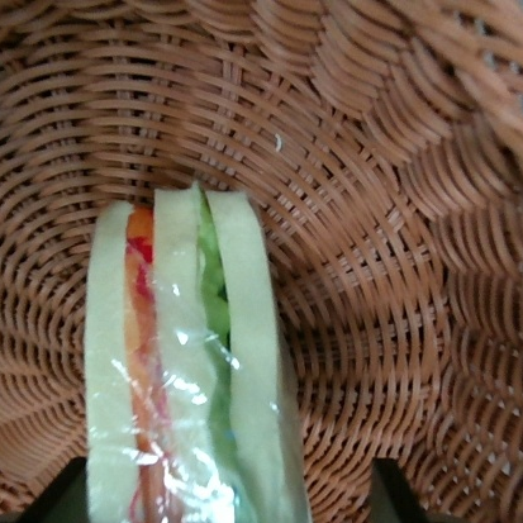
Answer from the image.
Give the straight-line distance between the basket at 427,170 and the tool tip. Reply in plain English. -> The Euclidean distance from the gripper fingertips to the basket at 427,170 is 0.109 metres.
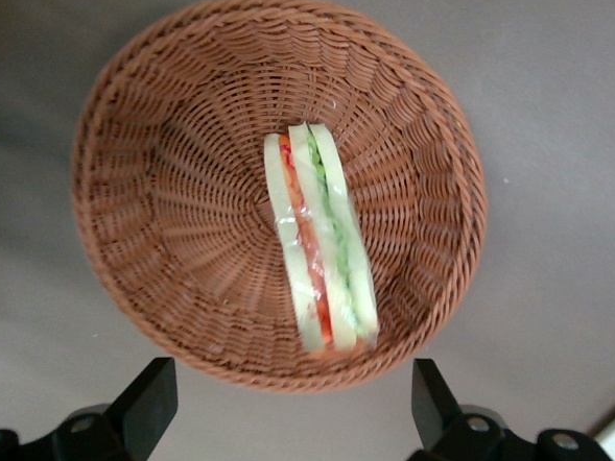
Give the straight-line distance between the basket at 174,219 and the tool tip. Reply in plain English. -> The Euclidean distance from the gripper fingertips to the basket at 174,219 is 0.215 metres.
